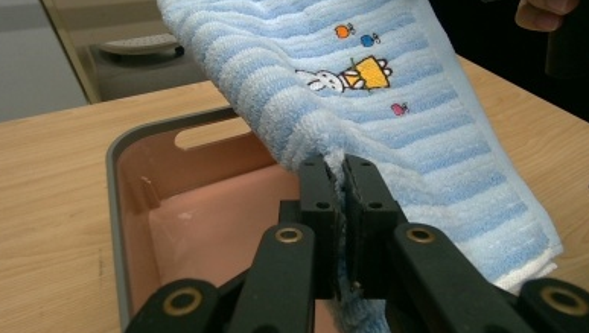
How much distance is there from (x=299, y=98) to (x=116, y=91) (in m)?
1.721

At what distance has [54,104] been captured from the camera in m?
1.275

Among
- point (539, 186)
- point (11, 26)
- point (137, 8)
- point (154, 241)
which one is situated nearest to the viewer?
point (154, 241)

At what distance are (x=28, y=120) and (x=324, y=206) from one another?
1.708 feet

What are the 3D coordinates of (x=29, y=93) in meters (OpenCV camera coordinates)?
(-0.965, -0.267, 1.211)

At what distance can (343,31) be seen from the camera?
0.197 meters

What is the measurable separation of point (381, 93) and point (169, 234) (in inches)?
9.36

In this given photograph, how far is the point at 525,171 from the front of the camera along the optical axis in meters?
0.398

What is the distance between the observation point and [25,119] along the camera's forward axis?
44.8 cm

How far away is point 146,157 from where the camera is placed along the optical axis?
12.22 inches

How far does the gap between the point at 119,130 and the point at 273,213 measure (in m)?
0.249

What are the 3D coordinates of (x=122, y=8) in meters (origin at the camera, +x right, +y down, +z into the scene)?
(-0.635, -0.586, 1.221)

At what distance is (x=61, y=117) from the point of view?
17.80 inches

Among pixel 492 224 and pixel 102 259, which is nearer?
pixel 492 224

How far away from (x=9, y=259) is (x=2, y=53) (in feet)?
3.821

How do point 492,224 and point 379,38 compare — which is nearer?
point 492,224

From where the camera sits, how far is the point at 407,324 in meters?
0.069

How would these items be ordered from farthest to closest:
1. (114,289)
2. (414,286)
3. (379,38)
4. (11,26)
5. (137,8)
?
(137,8)
(11,26)
(114,289)
(379,38)
(414,286)

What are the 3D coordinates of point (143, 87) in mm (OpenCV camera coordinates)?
(-733, -386, 1616)

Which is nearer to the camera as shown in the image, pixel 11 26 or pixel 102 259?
pixel 102 259

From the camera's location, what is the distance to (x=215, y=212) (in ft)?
1.107

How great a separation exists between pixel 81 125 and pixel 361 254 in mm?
476

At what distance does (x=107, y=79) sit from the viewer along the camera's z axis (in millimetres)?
1658
